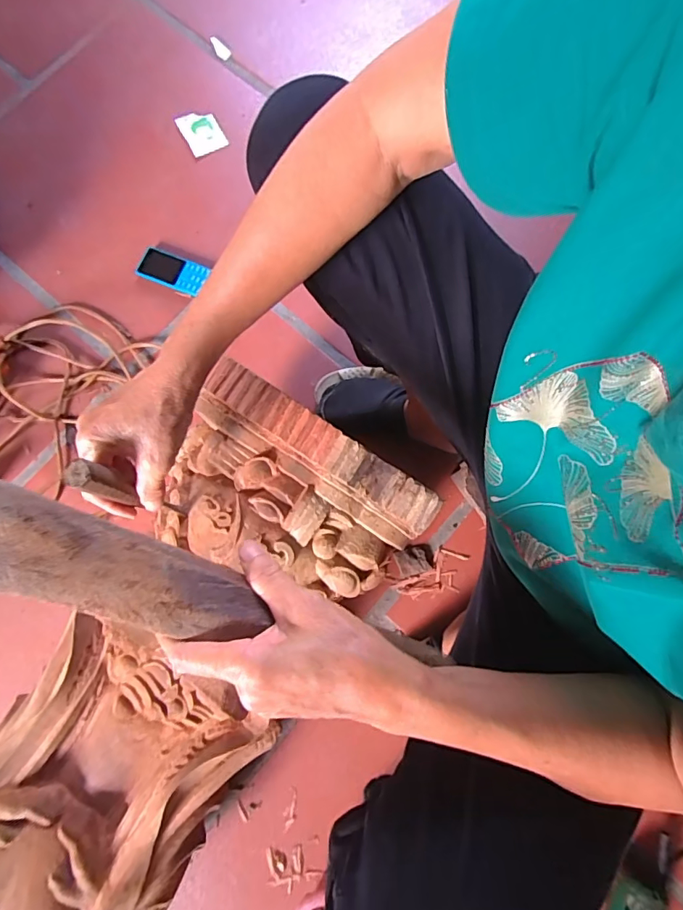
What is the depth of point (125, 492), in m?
0.387
